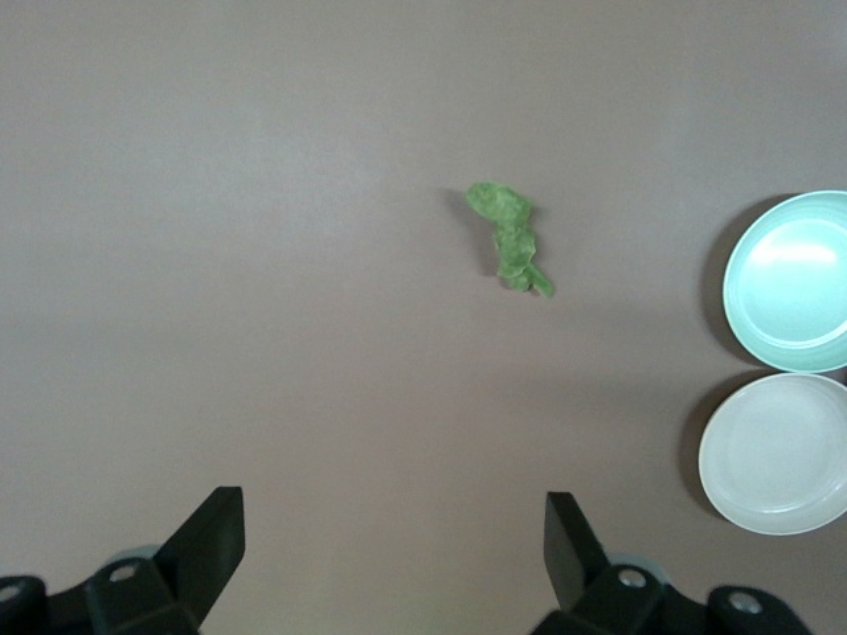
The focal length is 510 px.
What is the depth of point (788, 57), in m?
0.540
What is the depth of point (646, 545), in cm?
63.0
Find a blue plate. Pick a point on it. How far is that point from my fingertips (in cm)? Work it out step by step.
Where the fingertips would meet: at (395, 517), depth ≈ 16.4 cm
Blue plate: at (786, 270), depth ≈ 56.9 cm
Ahead = object depth - fingertip depth = 56.9 - 16.4 = 40.5 cm
Right of the fingertips ≈ 41.2 cm
Down from the fingertips ≈ -12.1 cm
Total distance = √(ahead² + right² + down²) = √(40.5² + 41.2² + (-12.1)²) = 59.0 cm
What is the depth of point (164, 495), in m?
0.645
